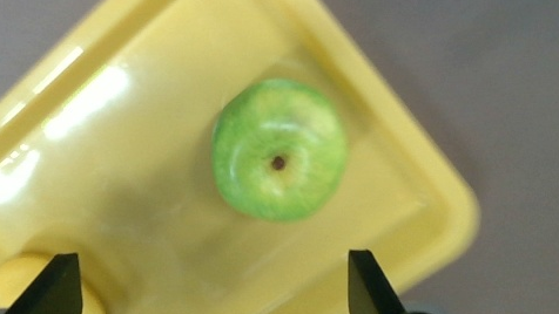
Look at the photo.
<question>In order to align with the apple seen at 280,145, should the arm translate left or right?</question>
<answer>right</answer>
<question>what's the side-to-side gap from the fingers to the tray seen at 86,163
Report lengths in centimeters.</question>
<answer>10.0 left</answer>
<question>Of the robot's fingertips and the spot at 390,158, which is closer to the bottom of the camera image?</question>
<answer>the robot's fingertips</answer>
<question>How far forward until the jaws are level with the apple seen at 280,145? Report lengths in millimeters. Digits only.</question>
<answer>83</answer>
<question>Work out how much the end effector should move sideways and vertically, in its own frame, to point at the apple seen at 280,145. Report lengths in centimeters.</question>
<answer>3.0 right, 2.3 up</answer>
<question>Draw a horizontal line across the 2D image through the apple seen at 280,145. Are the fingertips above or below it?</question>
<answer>below</answer>
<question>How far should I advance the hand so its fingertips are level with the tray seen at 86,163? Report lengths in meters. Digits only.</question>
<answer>0.159</answer>
